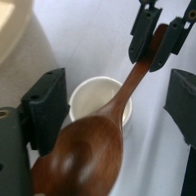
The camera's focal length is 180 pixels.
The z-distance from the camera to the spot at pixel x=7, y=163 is 53 mm.
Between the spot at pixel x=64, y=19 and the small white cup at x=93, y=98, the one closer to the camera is the small white cup at x=93, y=98.
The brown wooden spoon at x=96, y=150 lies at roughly 93 mm from the camera.
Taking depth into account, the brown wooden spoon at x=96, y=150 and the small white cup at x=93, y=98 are 109 mm apart.
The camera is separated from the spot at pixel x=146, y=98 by 242 mm.
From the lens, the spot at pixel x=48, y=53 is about 220 mm away.
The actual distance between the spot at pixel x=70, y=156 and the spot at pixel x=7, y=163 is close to 43 mm.
